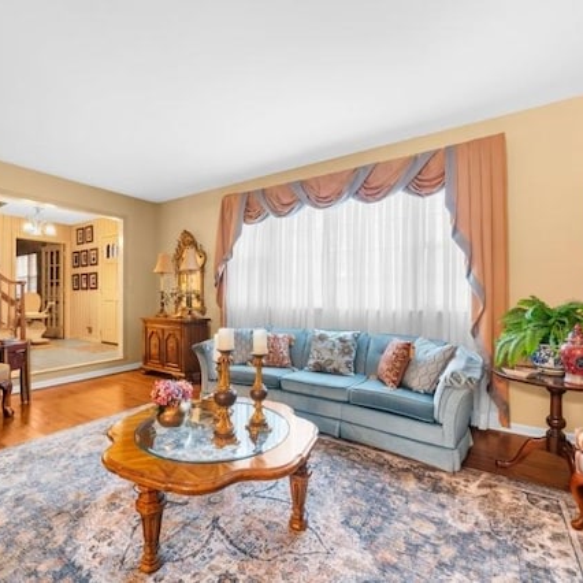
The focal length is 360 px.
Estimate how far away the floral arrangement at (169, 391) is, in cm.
206.2
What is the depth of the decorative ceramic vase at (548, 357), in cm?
240.7
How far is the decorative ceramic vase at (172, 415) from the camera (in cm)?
207.8
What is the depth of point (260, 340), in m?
2.094
